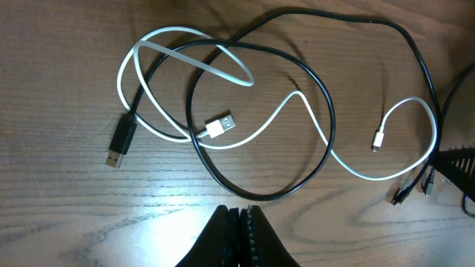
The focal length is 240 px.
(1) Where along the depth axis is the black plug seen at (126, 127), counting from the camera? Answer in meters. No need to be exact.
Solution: 0.20
